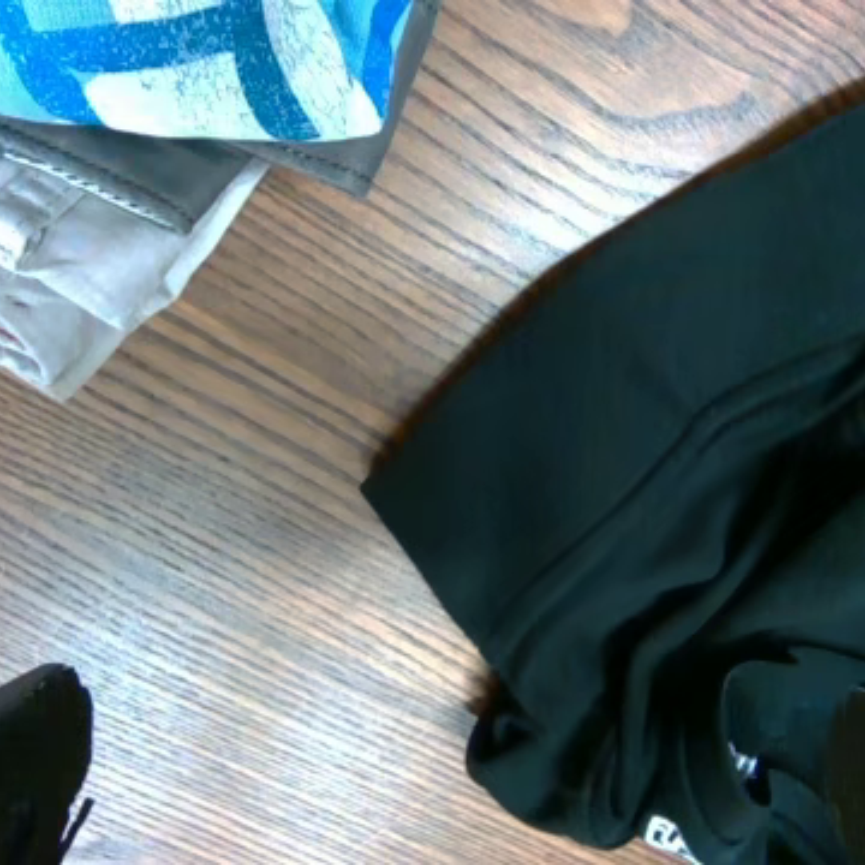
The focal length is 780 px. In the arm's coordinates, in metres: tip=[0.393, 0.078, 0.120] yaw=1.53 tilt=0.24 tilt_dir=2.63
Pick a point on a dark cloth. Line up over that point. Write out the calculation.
Dark cloth: pixel (789, 479)
Going straight down, the gripper lands at: (412, 456)
Gap right in the image: about 0.102 m
Gap up in the image: about -0.007 m
Image right, in the arm's axes = (cos(yaw), sin(yaw)) = (cos(1.53), sin(1.53)) = (0.041, 0.999)
Image up, in the arm's axes = (-sin(yaw), cos(yaw)) = (-0.999, 0.041)
Move = gap right * image right + gap up * image up = 0.102 * (0.041, 0.999) + (-0.007) * (-0.999, 0.041) = (0.011, 0.102) m
Target = tip + move = (0.393, 0.078) + (0.011, 0.102) = (0.404, 0.180) m
Length of the move = sqrt(0.011^2 + 0.102^2) = 0.103 m
Lined up already (within 0.02 m)? 0.103 >= 0.02, so no
